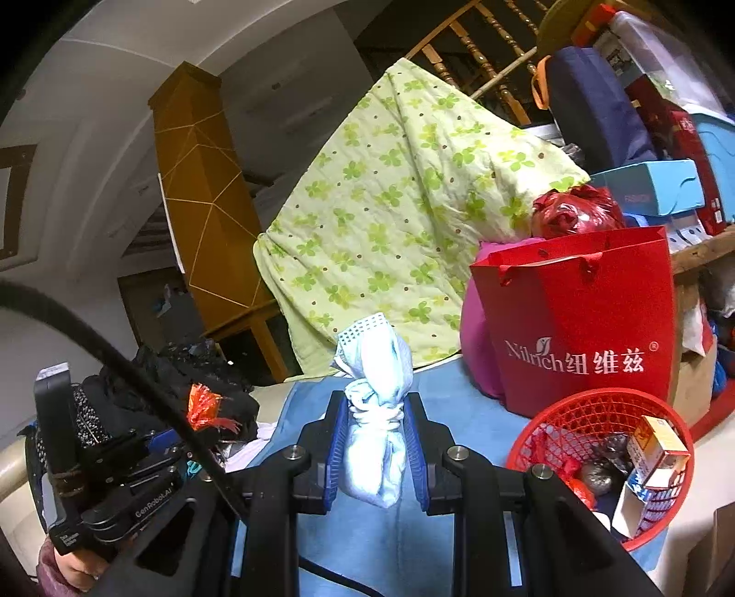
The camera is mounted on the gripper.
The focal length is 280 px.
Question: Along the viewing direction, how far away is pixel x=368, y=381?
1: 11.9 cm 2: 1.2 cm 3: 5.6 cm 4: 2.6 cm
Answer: 1

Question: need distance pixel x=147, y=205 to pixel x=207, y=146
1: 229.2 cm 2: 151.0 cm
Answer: 1

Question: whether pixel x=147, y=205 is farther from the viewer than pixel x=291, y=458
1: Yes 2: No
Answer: 1

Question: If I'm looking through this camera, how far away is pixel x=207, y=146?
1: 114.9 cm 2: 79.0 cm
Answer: 1

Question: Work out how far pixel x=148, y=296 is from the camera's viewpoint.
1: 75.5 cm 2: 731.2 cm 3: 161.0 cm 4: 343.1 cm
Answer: 4

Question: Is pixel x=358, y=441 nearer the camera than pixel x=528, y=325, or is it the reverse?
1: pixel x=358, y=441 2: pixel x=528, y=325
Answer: 1

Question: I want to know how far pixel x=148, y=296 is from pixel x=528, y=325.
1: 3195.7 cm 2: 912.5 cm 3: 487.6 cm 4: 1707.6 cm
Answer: 3

